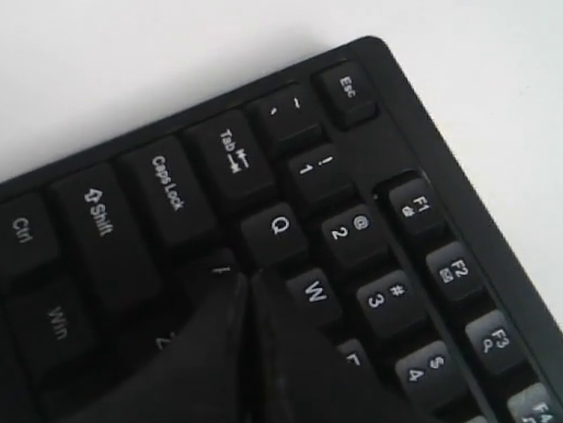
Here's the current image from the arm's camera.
In a straight line, how far is the keyboard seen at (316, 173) from the fingertips? (in cm) No need to be exact.
Answer:
approx. 5 centimetres
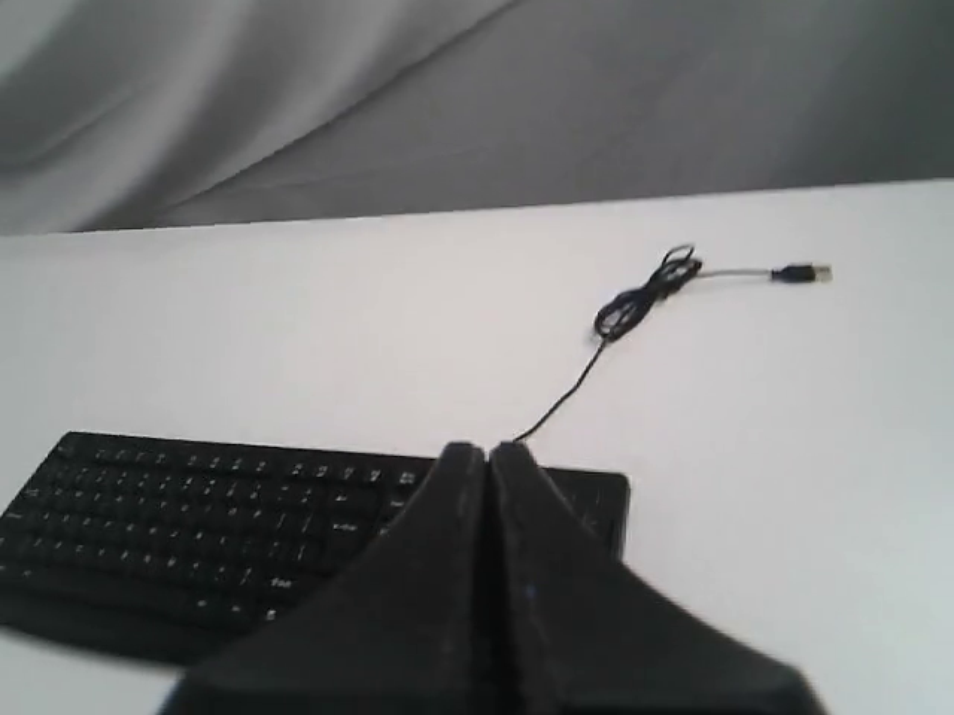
In a straight line, how far is the keyboard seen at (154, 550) from the fingertips? (in cm) No need to be exact.
Answer:
approx. 41 centimetres
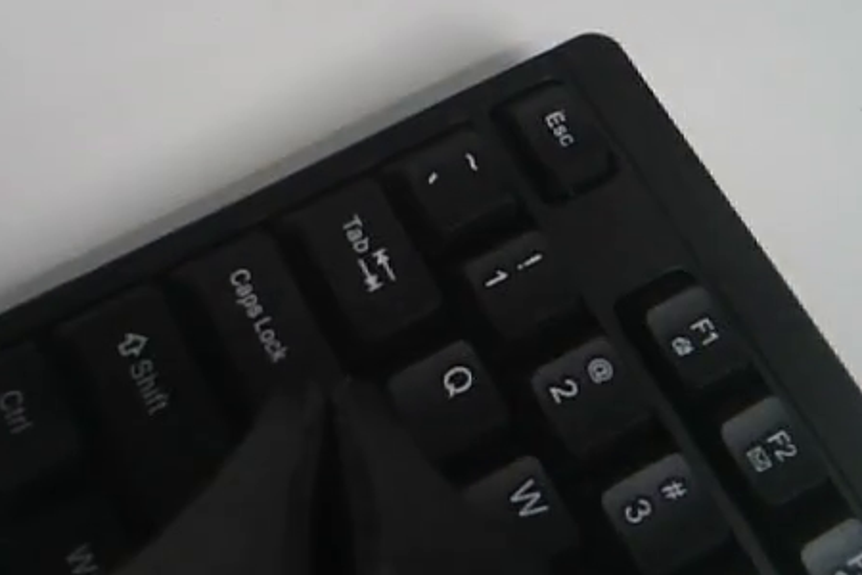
In a straight line, how far is the keyboard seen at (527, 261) from the fingertips? (in cm) No need to be exact.
Answer:
approx. 5 centimetres
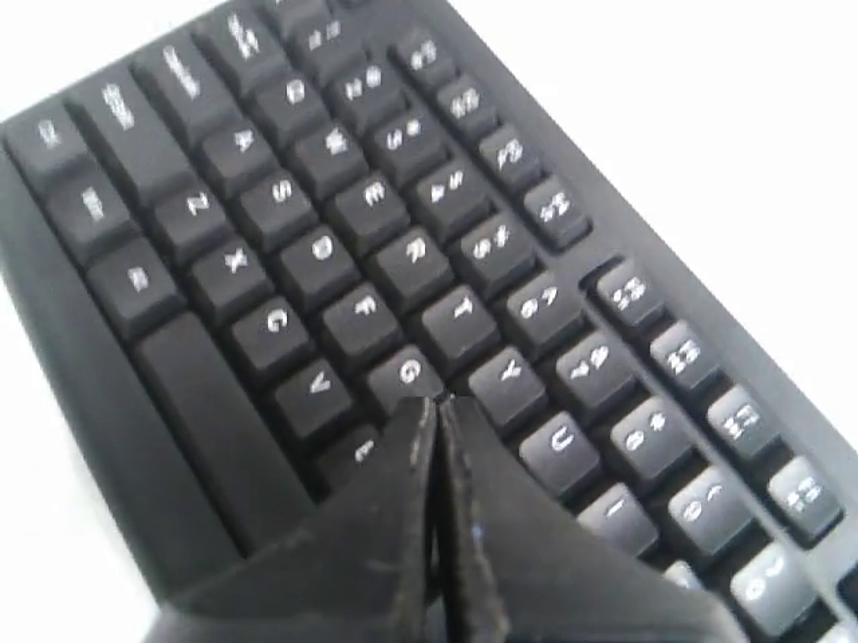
In a straight line, how far is the keyboard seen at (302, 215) from the fingertips? (in cm) No need to be exact.
Answer:
approx. 8 centimetres
